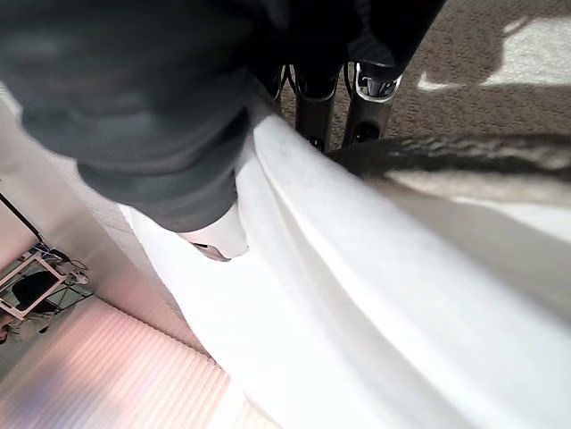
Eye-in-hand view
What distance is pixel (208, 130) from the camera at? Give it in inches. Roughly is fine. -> 3
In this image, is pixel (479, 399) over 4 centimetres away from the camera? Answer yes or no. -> Yes.
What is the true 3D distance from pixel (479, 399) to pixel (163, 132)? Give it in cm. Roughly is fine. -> 13
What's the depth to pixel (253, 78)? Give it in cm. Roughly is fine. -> 9
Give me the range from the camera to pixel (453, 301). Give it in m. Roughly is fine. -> 0.09
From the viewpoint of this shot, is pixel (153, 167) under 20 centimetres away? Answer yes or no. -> Yes.
